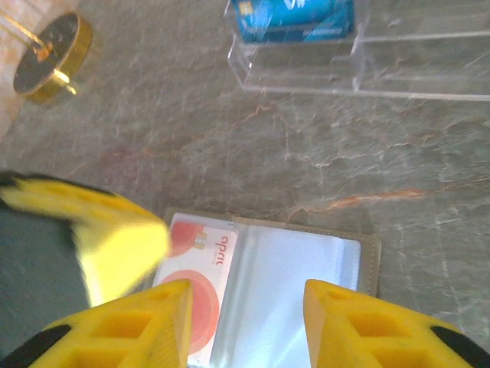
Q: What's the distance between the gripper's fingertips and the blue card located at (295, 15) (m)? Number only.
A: 0.19
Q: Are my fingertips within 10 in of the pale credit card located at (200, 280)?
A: Yes
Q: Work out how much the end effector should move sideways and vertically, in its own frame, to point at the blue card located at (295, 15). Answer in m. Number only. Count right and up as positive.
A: 0.03, 0.09
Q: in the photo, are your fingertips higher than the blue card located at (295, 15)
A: No
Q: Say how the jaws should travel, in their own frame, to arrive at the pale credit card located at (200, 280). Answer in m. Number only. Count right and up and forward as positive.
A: -0.03, -0.08, 0.09
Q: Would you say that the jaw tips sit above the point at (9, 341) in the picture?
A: Yes
